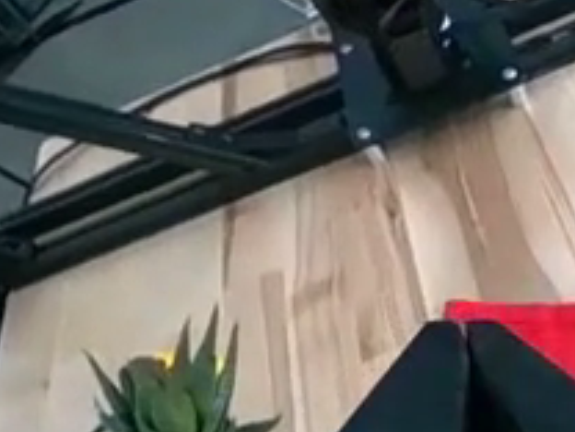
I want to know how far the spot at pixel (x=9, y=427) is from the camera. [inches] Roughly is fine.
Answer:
24 inches
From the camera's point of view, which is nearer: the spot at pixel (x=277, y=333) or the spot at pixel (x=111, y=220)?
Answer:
The spot at pixel (x=277, y=333)
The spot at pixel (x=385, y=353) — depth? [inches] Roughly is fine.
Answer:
20 inches
